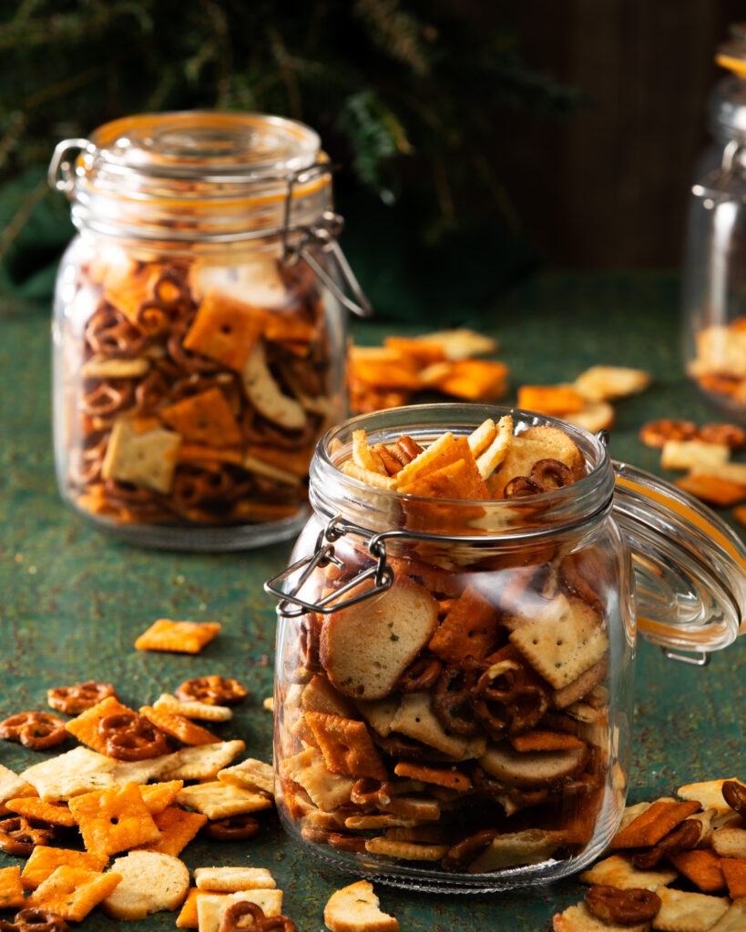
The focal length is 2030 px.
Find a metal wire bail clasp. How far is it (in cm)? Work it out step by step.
Location: (325, 244)
Opposite edges: (291, 176), (357, 315)
Span in the image = √((357 - 291)² + (315 - 176)²) = 154 px
Real span ≈ 5.9 cm
Depth = focal length · real span / span in the image = 2030 · 5.9 / 154 = 77.8 cm
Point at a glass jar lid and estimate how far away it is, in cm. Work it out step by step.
Location: (195, 176)
Opposite edges: (49, 178), (329, 176)
Span in the image = √((329 - 49)² + (178 - 176)²) = 280 px
Real span ≈ 10.3 cm
Depth = focal length · real span / span in the image = 2030 · 10.3 / 280 = 74.7 cm
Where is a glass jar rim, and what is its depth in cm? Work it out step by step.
Location: (494, 510)
Opposite edges: (311, 465), (614, 484)
Span in the image = √((614 - 311)² + (484 - 465)²) = 304 px
Real span ≈ 8.8 cm
Depth = focal length · real span / span in the image = 2030 · 8.8 / 304 = 58.8 cm
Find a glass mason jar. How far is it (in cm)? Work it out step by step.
Location: (199, 328)
Opposite edges: (188, 548), (206, 112)
Span in the image = √((206 - 188)² + (548 - 112)²) = 436 px
Real span ≈ 16.2 cm
Depth = focal length · real span / span in the image = 2030 · 16.2 / 436 = 75.4 cm
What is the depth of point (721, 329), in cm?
88.7
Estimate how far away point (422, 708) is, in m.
0.57
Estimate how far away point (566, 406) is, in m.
0.87
